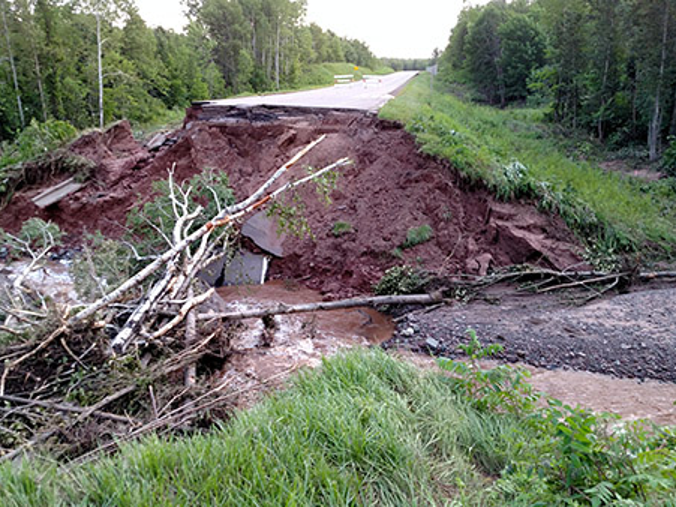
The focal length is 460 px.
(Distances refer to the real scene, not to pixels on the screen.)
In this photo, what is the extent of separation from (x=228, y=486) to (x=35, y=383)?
2.64 m

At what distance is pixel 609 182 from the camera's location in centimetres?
1187

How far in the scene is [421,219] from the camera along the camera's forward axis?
846 cm

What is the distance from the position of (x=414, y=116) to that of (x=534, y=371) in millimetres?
7047

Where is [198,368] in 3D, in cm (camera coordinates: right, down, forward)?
(-155, 128, 512)

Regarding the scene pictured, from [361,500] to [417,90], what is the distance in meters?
21.4

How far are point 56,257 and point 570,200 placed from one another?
35.3ft

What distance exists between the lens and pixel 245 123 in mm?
11771

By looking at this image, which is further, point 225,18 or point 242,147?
point 225,18

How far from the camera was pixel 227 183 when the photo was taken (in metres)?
9.97

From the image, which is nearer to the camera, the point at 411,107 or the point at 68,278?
the point at 68,278

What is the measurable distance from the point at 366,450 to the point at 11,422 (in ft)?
9.17

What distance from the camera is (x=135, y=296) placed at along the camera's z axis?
562cm

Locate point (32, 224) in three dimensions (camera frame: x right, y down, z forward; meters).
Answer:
(-5.53, -0.53, 8.24)

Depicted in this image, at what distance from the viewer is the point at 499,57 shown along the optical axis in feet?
101

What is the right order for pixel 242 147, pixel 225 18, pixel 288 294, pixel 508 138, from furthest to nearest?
pixel 225 18
pixel 508 138
pixel 242 147
pixel 288 294

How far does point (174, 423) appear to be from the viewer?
3.45m

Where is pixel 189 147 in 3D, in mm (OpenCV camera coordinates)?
(-3678, -2617, 11376)

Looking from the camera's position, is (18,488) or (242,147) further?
(242,147)

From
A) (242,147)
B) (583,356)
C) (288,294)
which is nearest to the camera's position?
(583,356)

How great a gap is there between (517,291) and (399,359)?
12.2ft

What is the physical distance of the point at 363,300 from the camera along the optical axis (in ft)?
21.9

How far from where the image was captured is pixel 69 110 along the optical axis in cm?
2019
